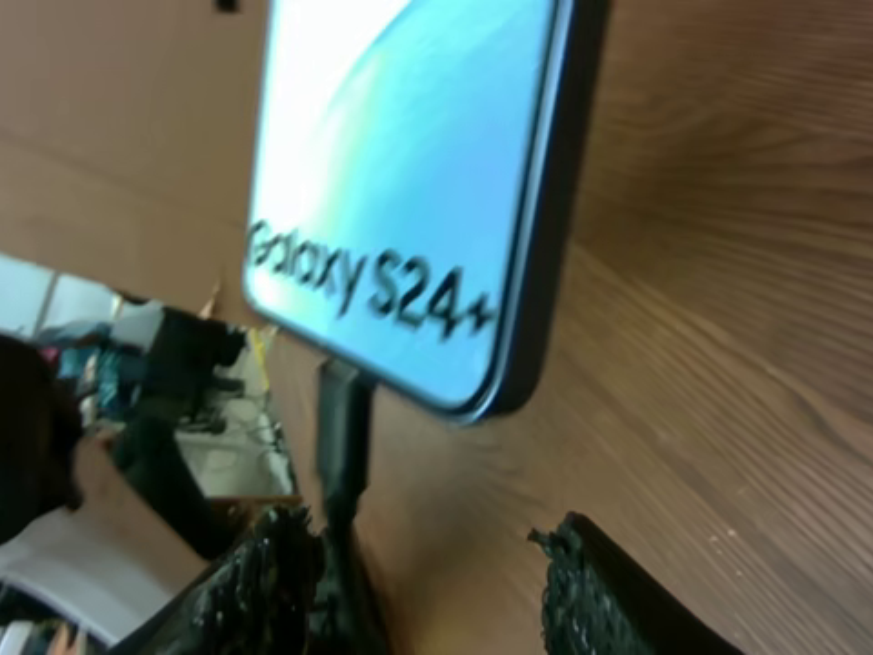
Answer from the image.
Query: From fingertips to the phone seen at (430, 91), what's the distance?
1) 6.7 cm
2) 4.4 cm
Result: 1
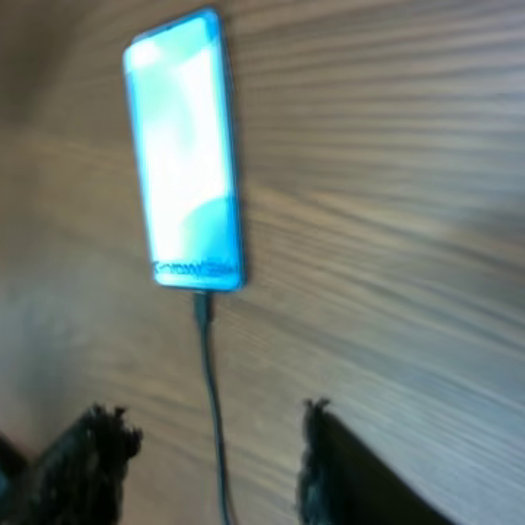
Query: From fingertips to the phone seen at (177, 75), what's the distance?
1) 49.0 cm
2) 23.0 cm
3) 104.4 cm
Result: 2
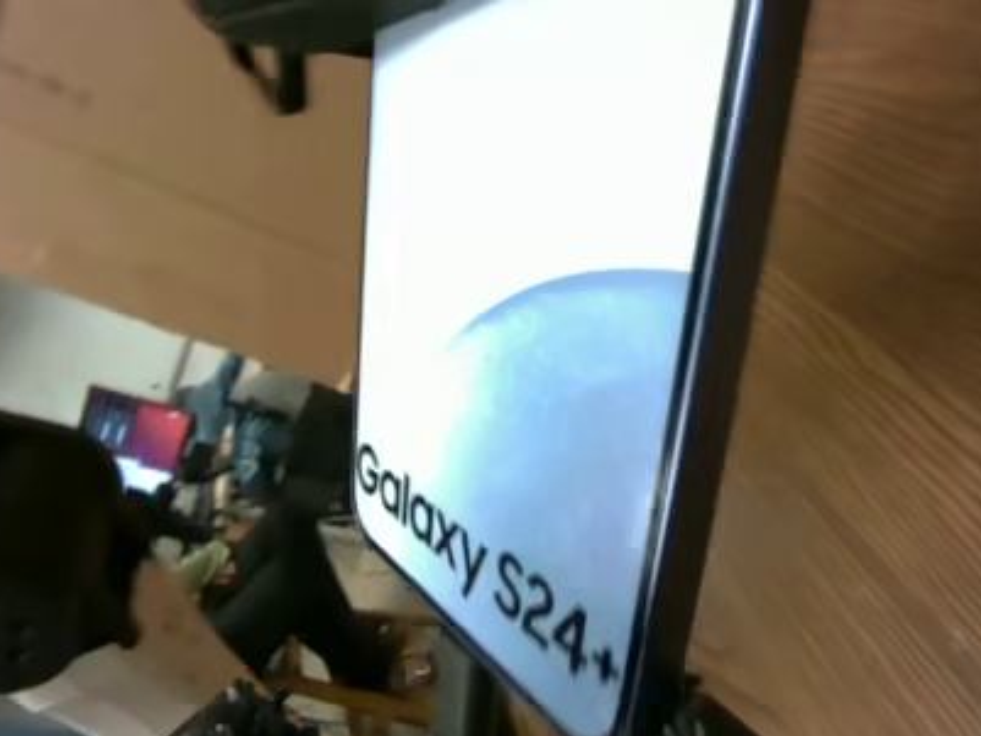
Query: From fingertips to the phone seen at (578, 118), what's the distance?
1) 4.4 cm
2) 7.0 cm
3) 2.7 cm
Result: 2
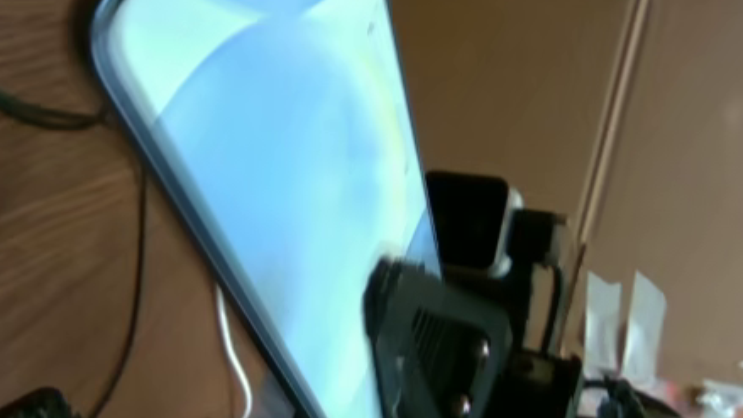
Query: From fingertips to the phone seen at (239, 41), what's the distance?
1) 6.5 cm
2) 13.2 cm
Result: 1
